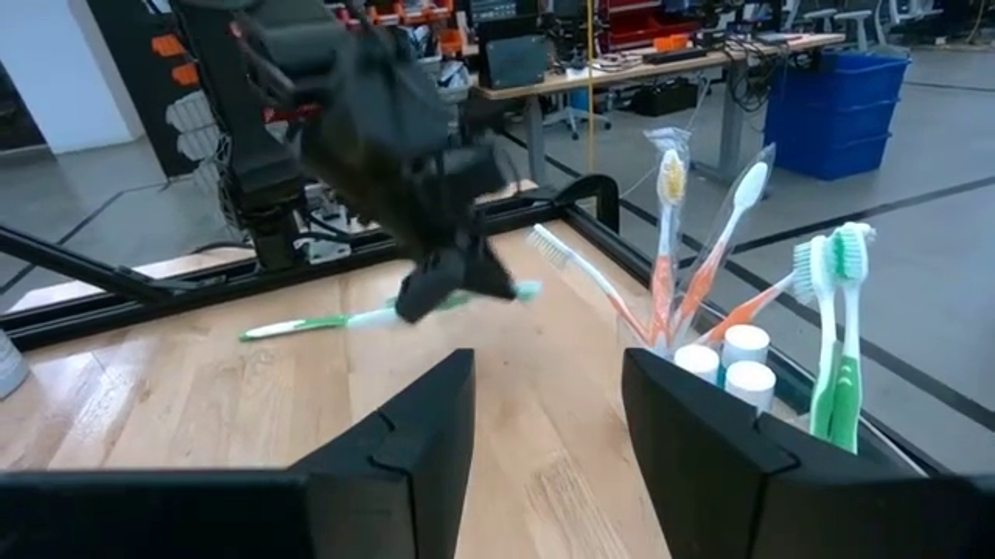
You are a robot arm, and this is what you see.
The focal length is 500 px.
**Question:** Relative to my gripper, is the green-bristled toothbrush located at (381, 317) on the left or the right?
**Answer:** The green-bristled toothbrush located at (381, 317)? left.

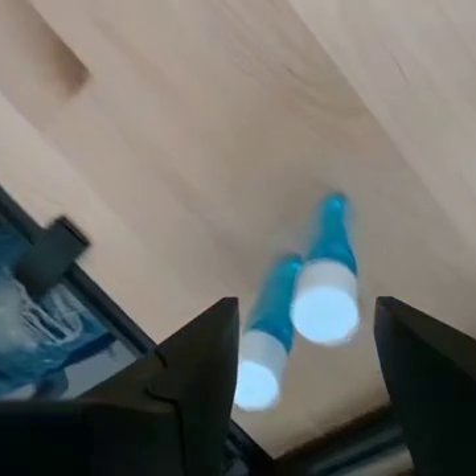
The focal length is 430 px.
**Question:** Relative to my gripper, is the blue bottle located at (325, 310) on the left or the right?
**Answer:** The blue bottle located at (325, 310)? right.

